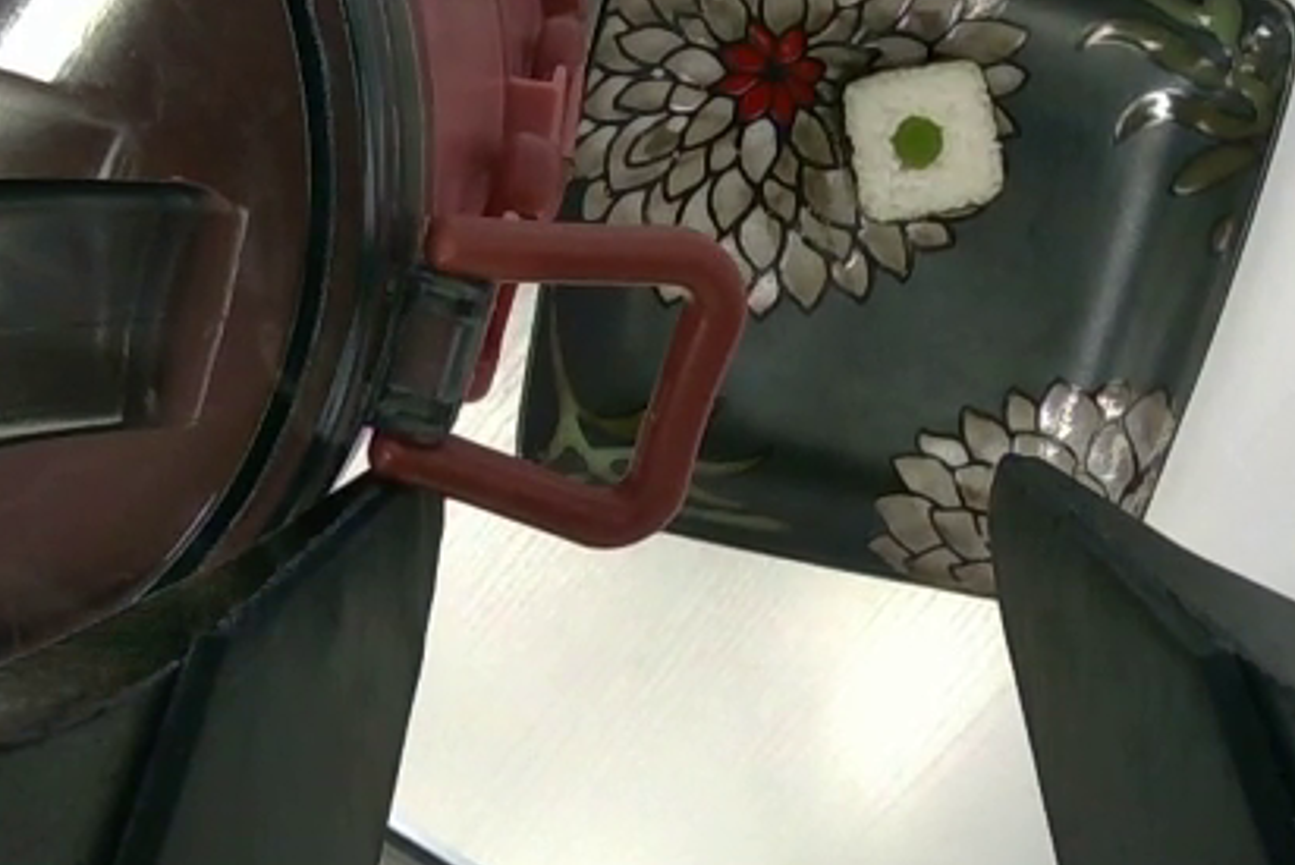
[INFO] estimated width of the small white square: 3.9cm
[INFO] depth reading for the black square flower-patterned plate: 37.3cm
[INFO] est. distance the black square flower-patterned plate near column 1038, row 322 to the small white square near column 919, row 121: 7.9cm
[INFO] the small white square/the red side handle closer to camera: the red side handle
